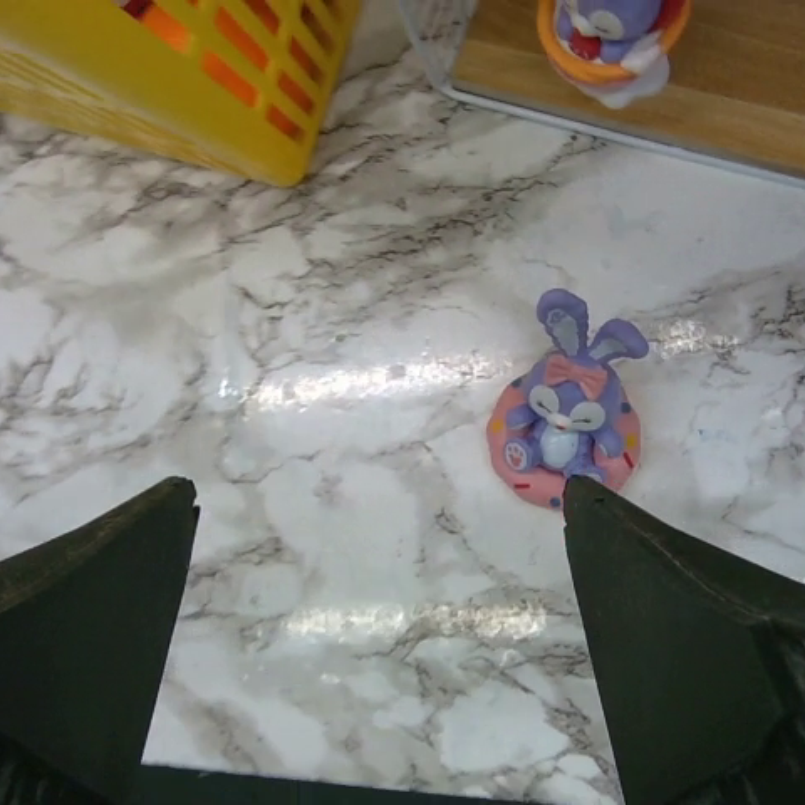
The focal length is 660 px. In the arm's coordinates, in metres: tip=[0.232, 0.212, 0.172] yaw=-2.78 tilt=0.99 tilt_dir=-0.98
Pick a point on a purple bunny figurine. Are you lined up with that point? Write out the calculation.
Purple bunny figurine: at (597, 25)
Spot straight below the gripper: (497, 477)
Error right in the image ≈ 0.051 m
Error up in the image ≈ 0.151 m
Image right, in the arm's axes = (cos(yaw), sin(yaw)) = (cos(-2.78), sin(-2.78)) = (-0.935, -0.354)
Image up, in the arm's axes = (-sin(yaw), cos(yaw)) = (0.354, -0.935)
Move = error right · image right + error up · image up = 0.051 · (-0.935, -0.354) + 0.151 · (0.354, -0.935) = (0.006, -0.159) m
New position = tip + move = (0.232, 0.212) + (0.006, -0.159) = (0.238, 0.053) m
Length of the move = √(0.006² + (-0.159)²) = 0.159 m
Lined up (within 0.02 m)? 0.159 ≥ 0.02, so no
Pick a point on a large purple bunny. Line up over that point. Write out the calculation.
Large purple bunny: at (572, 389)
Spot straight below the gripper: (497, 477)
Error right in the image ≈ 0.035 m
Error up in the image ≈ 0.032 m
Image right, in the arm's axes = (cos(yaw), sin(yaw)) = (cos(-2.78), sin(-2.78)) = (-0.935, -0.354)
Image up, in the arm's axes = (-sin(yaw), cos(yaw)) = (0.354, -0.935)
Move = error right · image right + error up · image up = 0.035 · (-0.935, -0.354) + 0.032 · (0.354, -0.935) = (-0.021, -0.042) m
New position = tip + move = (0.232, 0.212) + (-0.021, -0.042) = (0.211, 0.170) m
Length of the move = √((-0.021)² + (-0.042)²) = 0.047 m
Lined up already (within 0.02 m)? 0.047 ≥ 0.02, so no
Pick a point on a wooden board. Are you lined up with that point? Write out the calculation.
Wooden board: at (804, 88)
Spot straight below the gripper: (497, 477)
Error right in the image ≈ 0.124 m
Error up in the image ≈ 0.148 m
Image right, in the arm's axes = (cos(yaw), sin(yaw)) = (cos(-2.78), sin(-2.78)) = (-0.935, -0.354)
Image up, in the arm's axes = (-sin(yaw), cos(yaw)) = (0.354, -0.935)
Move = error right · image right + error up · image up = 0.124 · (-0.935, -0.354) + 0.148 · (0.354, -0.935) = (-0.064, -0.182) m
New position = tip + move = (0.232, 0.212) + (-0.064, -0.182) = (0.168, 0.030) m
Length of the move = √((-0.064)² + (-0.182)²) = 0.193 m
Lined up (within 0.02 m)? 0.193 ≥ 0.02, so no
